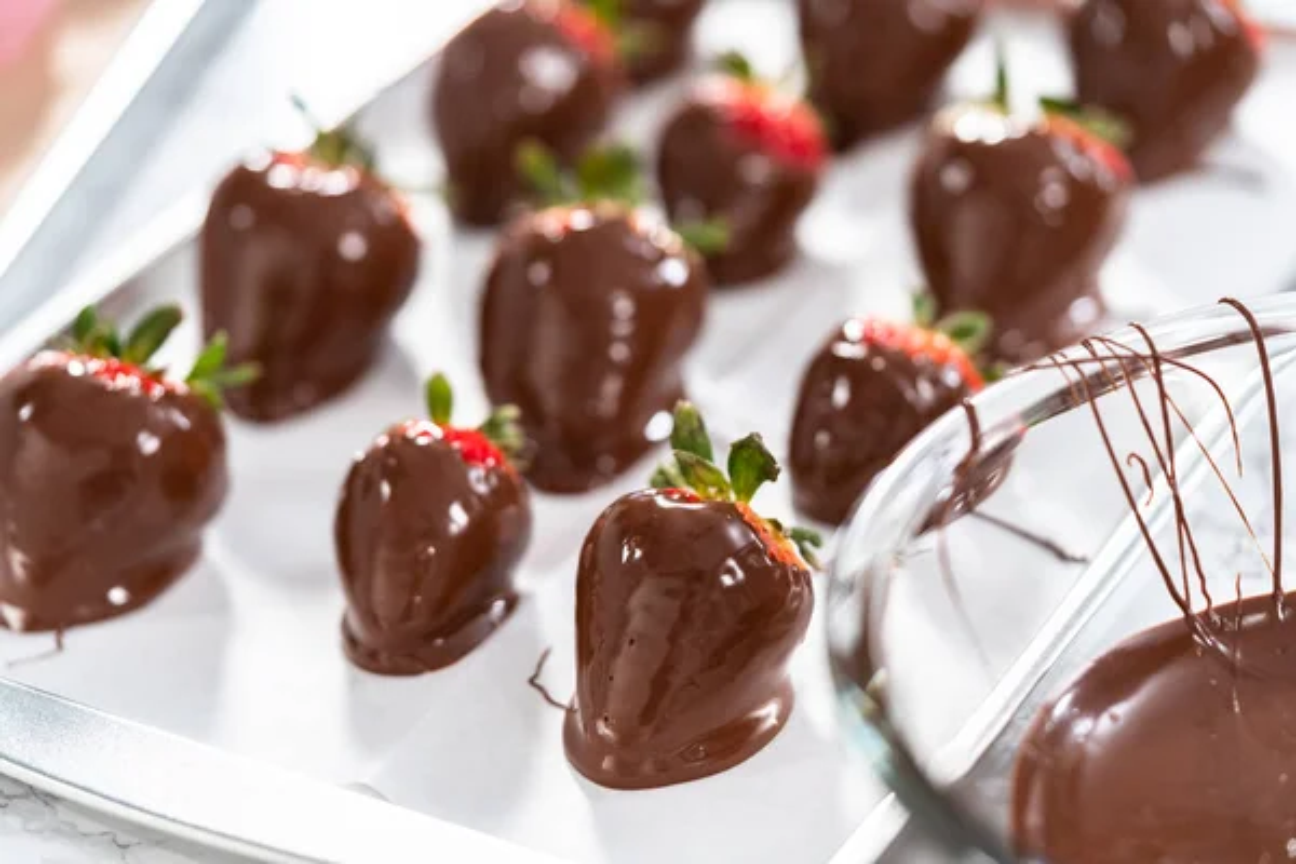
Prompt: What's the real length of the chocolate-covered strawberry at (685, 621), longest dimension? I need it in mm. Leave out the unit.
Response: 51

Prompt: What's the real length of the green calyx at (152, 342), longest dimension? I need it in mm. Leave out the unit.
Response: 31

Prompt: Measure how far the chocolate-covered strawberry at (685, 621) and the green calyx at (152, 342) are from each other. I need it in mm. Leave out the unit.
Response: 111

